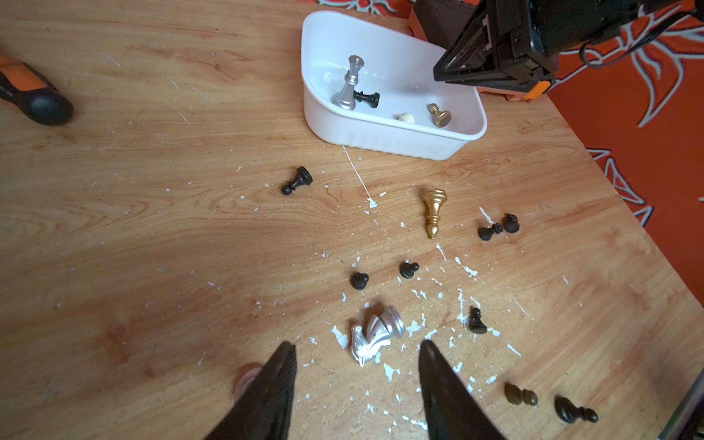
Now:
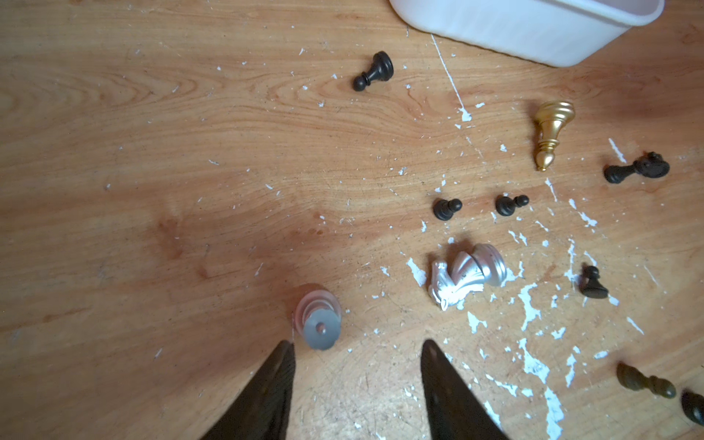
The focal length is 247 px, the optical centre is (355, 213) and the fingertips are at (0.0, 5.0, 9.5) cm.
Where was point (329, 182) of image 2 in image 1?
[263, 272]
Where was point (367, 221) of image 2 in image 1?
[297, 300]
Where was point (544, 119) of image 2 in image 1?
[428, 201]
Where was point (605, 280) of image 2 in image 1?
[488, 317]
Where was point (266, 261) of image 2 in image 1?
[208, 350]
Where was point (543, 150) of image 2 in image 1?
[430, 224]
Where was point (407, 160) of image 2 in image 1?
[328, 244]
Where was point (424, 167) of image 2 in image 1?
[342, 248]
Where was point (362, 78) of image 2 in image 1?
[288, 186]
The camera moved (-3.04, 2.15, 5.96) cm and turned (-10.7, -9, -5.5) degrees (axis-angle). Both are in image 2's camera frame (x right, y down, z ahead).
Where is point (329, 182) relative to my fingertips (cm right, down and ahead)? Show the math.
Match in image 1: (263, 272)
Lens distortion: small, but non-square pixels can throw off triangulation
Depth by eye ≈ 18.1 cm
Right of the camera ≈ -2.0 cm
Down from the camera ≈ -2.1 cm
From the fingertips = (right, down, depth) − fingertips = (-2.0, -2.1, 18.1) − (0.0, 5.0, 9.5) = (-2.0, -7.1, 8.6) cm
Would the fingertips close on that exact spot? no
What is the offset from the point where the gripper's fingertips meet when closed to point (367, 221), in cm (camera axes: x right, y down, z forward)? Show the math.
Match in image 1: (297, 300)
Lens distortion: small
With the camera's turn undone = (297, 300) rotated by (10.7, 9, 5.5) degrees = (333, 246)
Disparity in x = 333 − 367 = -34 px
Pixels from centre = 333 − 355 = -22 px
Depth = (focal length × move right − pixels from centre × move ahead) / disparity = (247 × (-3.04) − (-22) × 5.96) / (-34) = (-750.88 − (-131.12)) / (-34) = -619.76 / (-34) = 18.2 cm
Right of the camera = (x − centre x) × depth / focal length = (367 − 355) × 18.2 / 247 = 0.9 cm
Down from the camera = (y − centre y) × depth / focal length = (221 − 213) × 18.2 / 247 = 0.6 cm
From the fingertips = (right, down, depth) − fingertips = (0.9, 0.6, 18.2) − (0.0, 5.0, 9.5) = (0.9, -4.4, 8.7) cm
Would the fingertips close on that exact spot? no
